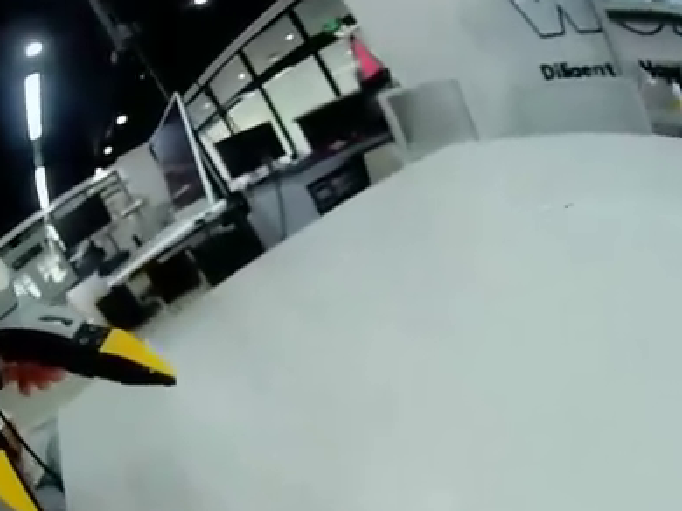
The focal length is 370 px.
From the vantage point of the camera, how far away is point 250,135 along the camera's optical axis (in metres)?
2.386

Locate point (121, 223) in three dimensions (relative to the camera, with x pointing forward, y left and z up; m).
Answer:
(3.378, 2.233, 0.442)

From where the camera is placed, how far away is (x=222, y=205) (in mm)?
643

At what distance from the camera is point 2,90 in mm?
1638

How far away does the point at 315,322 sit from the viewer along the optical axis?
35.4 cm

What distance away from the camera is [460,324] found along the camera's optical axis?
27.4cm

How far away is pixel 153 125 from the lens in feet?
12.413

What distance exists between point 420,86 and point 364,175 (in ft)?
2.291

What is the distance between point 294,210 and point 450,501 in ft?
6.232

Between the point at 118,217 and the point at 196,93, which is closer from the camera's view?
the point at 118,217

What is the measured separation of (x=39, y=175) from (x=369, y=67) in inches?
135.11

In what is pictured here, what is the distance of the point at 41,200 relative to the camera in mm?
3235

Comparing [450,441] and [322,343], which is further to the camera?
[322,343]

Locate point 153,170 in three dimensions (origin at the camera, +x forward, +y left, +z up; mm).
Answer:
(3882, 2113, 1099)

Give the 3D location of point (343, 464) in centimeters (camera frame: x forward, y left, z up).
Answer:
(18.5, -0.5, -11.6)

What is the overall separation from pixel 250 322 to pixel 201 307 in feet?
0.546

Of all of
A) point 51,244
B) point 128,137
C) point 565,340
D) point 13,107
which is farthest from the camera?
point 128,137

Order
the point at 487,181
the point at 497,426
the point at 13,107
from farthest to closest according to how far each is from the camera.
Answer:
the point at 13,107, the point at 487,181, the point at 497,426

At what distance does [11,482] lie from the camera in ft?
0.296

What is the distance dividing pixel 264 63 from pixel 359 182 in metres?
2.091

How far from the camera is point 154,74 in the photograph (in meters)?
0.665

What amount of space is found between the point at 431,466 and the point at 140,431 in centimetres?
26.3

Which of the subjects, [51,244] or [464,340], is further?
[51,244]
